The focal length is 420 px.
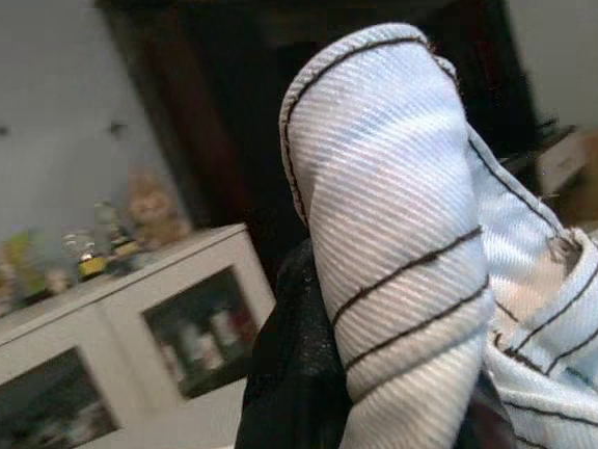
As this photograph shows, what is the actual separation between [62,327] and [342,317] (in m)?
0.985

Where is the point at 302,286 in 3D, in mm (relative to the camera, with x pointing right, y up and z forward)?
(1, -10, 68)

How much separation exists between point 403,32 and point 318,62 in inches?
0.54

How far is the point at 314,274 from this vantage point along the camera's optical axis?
68 mm

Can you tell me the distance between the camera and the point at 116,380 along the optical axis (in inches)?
36.46

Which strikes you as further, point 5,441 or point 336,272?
point 5,441

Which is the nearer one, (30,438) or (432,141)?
(432,141)

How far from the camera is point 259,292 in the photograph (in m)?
1.089

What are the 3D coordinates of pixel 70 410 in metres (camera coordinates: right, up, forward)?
(-0.534, -0.433, 0.994)

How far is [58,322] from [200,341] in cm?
33.7

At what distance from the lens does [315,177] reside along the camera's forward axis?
6.2cm

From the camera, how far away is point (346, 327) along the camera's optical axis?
6.0 centimetres

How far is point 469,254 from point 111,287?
984 mm

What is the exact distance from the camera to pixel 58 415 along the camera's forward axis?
0.992 meters

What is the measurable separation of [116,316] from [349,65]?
987 millimetres

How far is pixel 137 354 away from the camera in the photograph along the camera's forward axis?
94.7 cm

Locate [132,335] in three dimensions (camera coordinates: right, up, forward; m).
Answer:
(-0.369, -0.246, 0.944)

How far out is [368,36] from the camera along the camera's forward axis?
61mm

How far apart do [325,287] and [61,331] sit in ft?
3.228

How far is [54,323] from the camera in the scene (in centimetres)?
88.2
